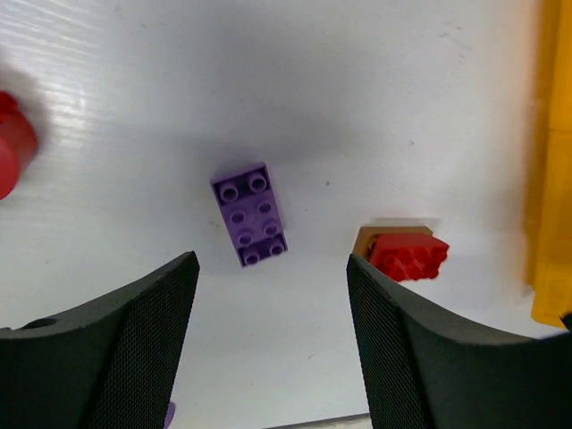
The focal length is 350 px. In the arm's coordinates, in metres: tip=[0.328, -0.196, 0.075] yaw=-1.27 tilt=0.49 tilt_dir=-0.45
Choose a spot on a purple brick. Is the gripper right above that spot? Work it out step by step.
Purple brick: at (243, 192)
Going straight down, the gripper lands at: (241, 201)
Offset right in the picture ~ 0.001 m
Offset up in the picture ~ 0.005 m
Picture right, in the arm's axes = (cos(yaw), sin(yaw)) = (cos(-1.27), sin(-1.27)) = (0.296, -0.955)
Picture up, in the arm's axes = (-sin(yaw), cos(yaw)) = (0.955, 0.296)
Move = offset right * picture right + offset up * picture up = 0.001 * (0.296, -0.955) + 0.005 * (0.955, 0.296) = (0.005, 0.001) m
New position = tip + move = (0.328, -0.196) + (0.005, 0.001) = (0.333, -0.195) m
Distance to move = sqrt(0.005**2 + 0.001**2) = 0.005 m
Lined up (within 0.02 m)? 0.005 < 0.02, so yes
